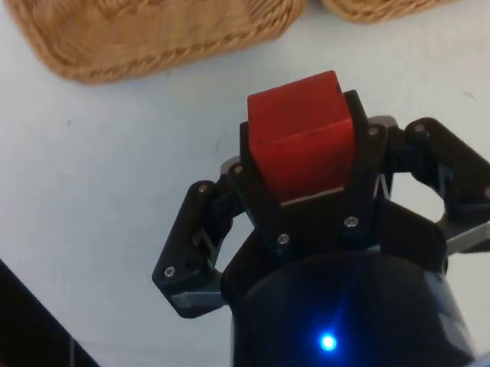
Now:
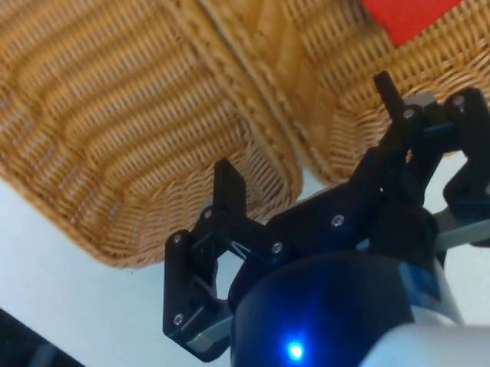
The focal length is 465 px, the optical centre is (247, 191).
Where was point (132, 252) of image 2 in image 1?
[85, 64]
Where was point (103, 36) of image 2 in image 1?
out of view
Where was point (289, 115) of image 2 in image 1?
out of view
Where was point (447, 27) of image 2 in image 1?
out of view
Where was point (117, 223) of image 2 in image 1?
[74, 29]
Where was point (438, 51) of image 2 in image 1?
out of view
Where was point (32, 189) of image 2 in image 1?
out of view
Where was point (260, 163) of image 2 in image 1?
out of view
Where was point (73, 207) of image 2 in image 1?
out of view
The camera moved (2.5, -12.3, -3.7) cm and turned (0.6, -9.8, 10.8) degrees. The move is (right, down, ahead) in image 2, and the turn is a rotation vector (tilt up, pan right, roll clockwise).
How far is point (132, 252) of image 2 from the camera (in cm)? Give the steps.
Match in image 1: (85, 64)
Lens distortion: small
With the camera's turn undone = (85, 64) rotated by (-0.6, 9.8, -10.8) degrees = (151, 99)
Shift in y = 99 − 252 = -153 px
Pixels from centre = 99 − 191 = -92 px
Depth = (focal length × move down − pixels from centre × move ahead) / shift = (465 × (-12.3) − (-92) × (-3.7)) / (-153) = (-5719.5 − 340.4) / (-153) = -6059.9 / (-153) = 39.6 cm
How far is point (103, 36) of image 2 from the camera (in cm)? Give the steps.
Match in image 1: out of view, so can't triangulate
Estimated depth ≈ 33.1 cm
